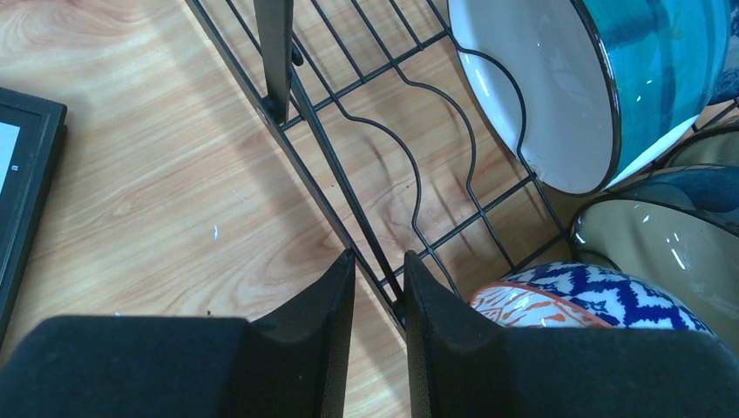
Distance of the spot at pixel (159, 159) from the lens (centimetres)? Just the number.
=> 19.6
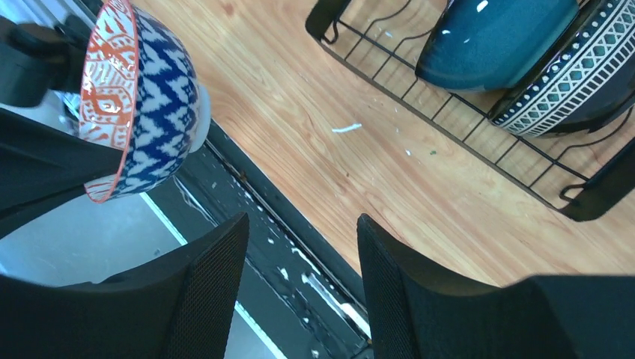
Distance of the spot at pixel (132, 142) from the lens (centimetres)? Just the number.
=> 15.2
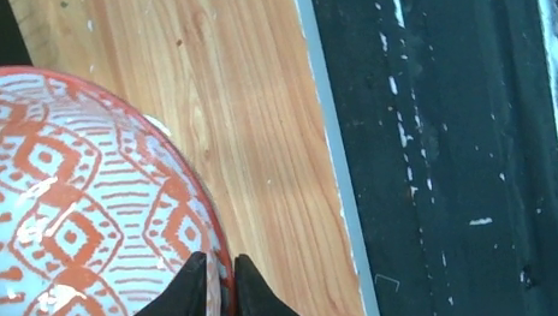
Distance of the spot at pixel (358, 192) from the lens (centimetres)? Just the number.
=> 26.4
